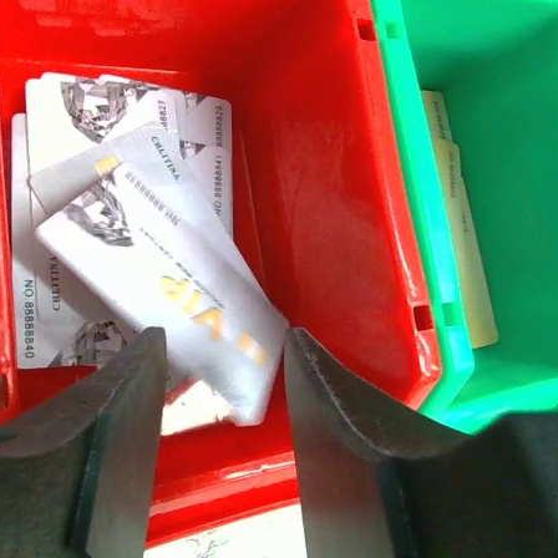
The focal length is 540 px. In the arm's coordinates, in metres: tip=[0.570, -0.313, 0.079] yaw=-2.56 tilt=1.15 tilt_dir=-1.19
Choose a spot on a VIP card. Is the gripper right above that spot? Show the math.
VIP card: at (166, 259)
Where the gripper would land: (199, 339)
Gap right in the picture: about -0.012 m
Gap up in the picture: about 0.024 m
Picture right, in the arm's axes = (cos(yaw), sin(yaw)) = (cos(-2.56), sin(-2.56)) = (-0.836, -0.549)
Picture up, in the arm's axes = (-sin(yaw), cos(yaw)) = (0.549, -0.836)
Move = gap right * picture right + gap up * picture up = -0.012 * (-0.836, -0.549) + 0.024 * (0.549, -0.836) = (0.023, -0.013) m
Target = tip + move = (0.570, -0.313) + (0.023, -0.013) = (0.593, -0.326) m
Distance to move = sqrt(0.023^2 + (-0.013)^2) = 0.026 m
Lined up (within 0.02 m)? 0.026 >= 0.02, so no
